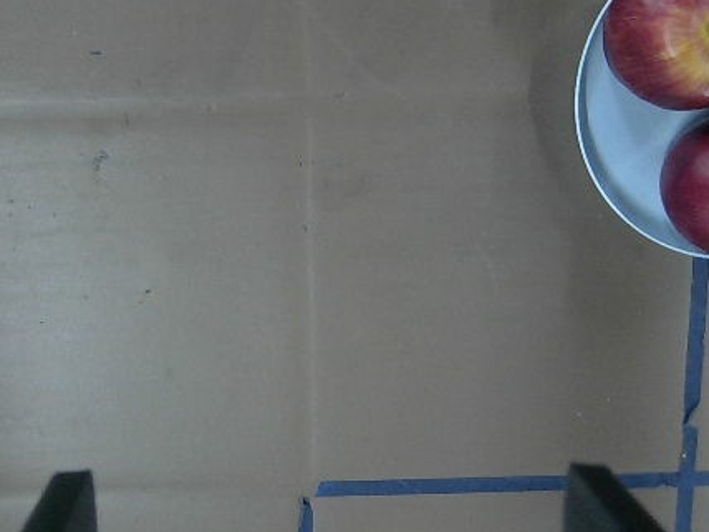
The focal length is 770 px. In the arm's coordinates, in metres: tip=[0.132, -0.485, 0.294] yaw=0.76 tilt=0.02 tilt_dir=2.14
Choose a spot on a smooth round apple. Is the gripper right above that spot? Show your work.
Smooth round apple: at (693, 25)
Going straight down, the gripper lands at: (291, 266)
Gap right in the image ~ 0.191 m
Gap up in the image ~ 0.123 m
Image right, in the arm's axes = (cos(yaw), sin(yaw)) = (cos(0.76), sin(0.76)) = (0.725, 0.689)
Image up, in the arm's axes = (-sin(yaw), cos(yaw)) = (-0.689, 0.725)
Move = gap right * image right + gap up * image up = 0.191 * (0.725, 0.689) + 0.123 * (-0.689, 0.725) = (0.054, 0.221) m
Target = tip + move = (0.132, -0.485) + (0.054, 0.221) = (0.186, -0.264) m
Distance to move = sqrt(0.054**2 + 0.221**2) = 0.228 m
Lined up (within 0.02 m)? 0.228 >= 0.02, so no
